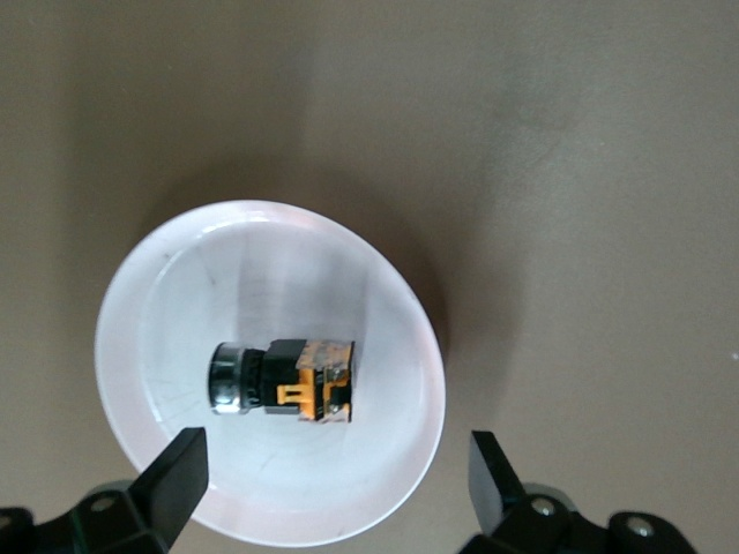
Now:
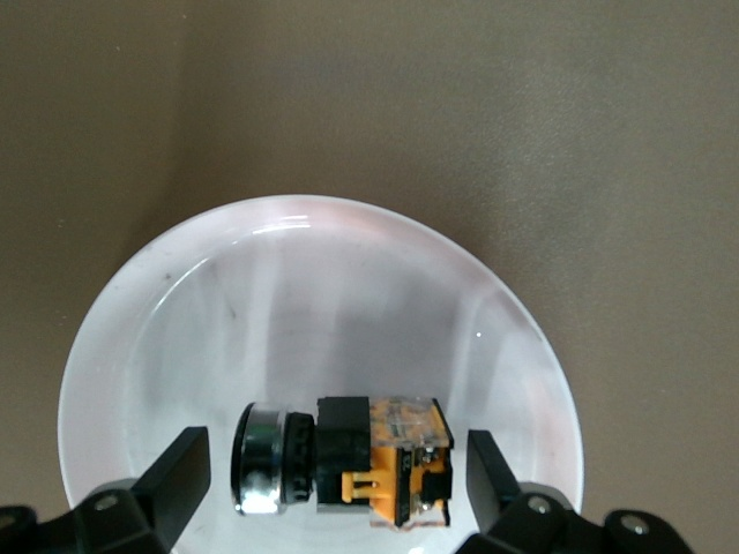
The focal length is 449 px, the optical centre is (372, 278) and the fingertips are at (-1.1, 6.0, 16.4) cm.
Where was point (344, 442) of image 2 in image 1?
[280, 367]
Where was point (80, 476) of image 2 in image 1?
[112, 394]
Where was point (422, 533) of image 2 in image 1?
[334, 427]
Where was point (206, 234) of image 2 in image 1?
[191, 226]
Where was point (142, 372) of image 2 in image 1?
[151, 323]
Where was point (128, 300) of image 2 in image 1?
[139, 273]
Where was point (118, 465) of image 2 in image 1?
[138, 389]
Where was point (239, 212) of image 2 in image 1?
[214, 211]
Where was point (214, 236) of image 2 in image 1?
[197, 227]
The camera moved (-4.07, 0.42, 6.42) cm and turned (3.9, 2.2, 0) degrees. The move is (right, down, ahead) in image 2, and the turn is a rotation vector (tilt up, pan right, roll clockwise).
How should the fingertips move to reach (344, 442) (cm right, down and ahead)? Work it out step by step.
Match in image 1: (280, 367)
Lens distortion: small
With the camera's turn undone = (280, 367) rotated by (-3.9, -2.2, 0) degrees = (260, 400)
Shift in x = 260 - 344 = -84 px
Pixels from centre = 260 - 372 = -112 px
Depth = (focal length · move right - pixels from centre · move ahead) / shift = (449 · (-4.07) - (-112) · 6.42) / (-84) = (-1827.43 - (-719.04)) / (-84) = -1108.39 / (-84) = 13.2 cm
Right of the camera = (x - centre x) · depth / focal length = (344 - 372) · 13.2 / 449 = -0.8 cm
Down from the camera = (y - centre y) · depth / focal length = (442 - 278) · 13.2 / 449 = 4.8 cm
Offset = (right, down, depth) - fingertips = (-0.8, 4.8, 13.2) - (-1.1, 6.0, 16.4) = (0.3, -1.2, -3.2) cm
Is that point where the fingertips would close? maybe
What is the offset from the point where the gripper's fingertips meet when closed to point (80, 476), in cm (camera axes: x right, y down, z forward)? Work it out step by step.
Match in image 1: (112, 394)
Lens distortion: small
With the camera's turn undone = (112, 394) rotated by (-3.9, -2.2, 0) degrees = (83, 430)
Shift in y = 430 - 476 = -46 px
Pixels from centre = 430 - 278 = 152 px
Depth = (focal length · move down - pixels from centre · move ahead) / shift = (449 · 0.42 - 152 · 6.42) / (-46) = (188.58 - 975.84) / (-46) = -787.26 / (-46) = 17.1 cm
Right of the camera ≈ -11.3 cm
Down from the camera ≈ 7.6 cm
Offset = (right, down, depth) - fingertips = (-11.3, 7.6, 17.1) - (-1.1, 6.0, 16.4) = (-10.2, 1.6, 0.7) cm
Is that point where the fingertips would close? no
